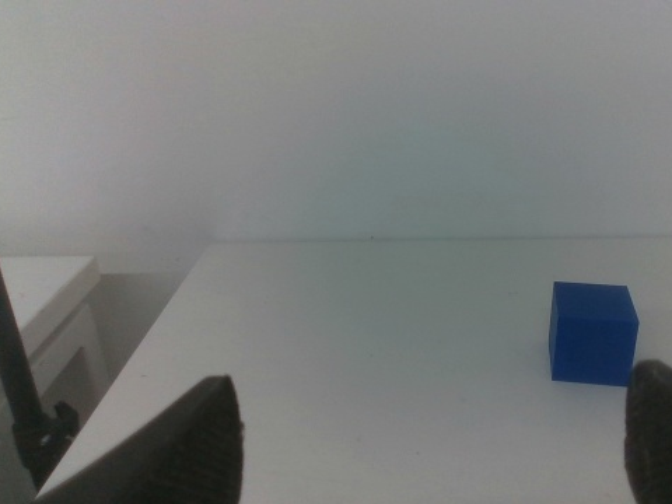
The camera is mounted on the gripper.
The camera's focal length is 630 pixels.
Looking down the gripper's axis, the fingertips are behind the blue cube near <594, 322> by 0.263 metres.
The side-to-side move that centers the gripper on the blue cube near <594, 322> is 0.109 metres right.
